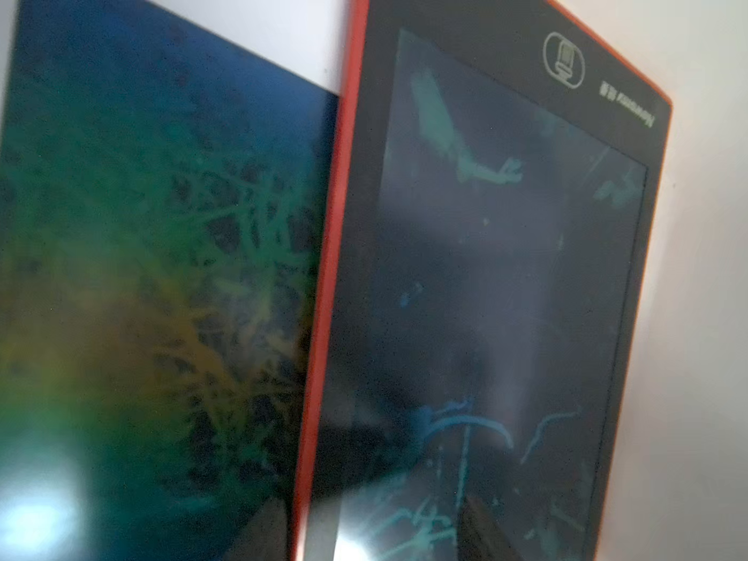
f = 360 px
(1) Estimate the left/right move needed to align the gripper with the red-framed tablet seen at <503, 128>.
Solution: 1.6in to the right
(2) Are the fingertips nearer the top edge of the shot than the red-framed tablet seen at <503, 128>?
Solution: no
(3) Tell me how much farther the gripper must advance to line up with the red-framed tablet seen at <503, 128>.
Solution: 2.2in
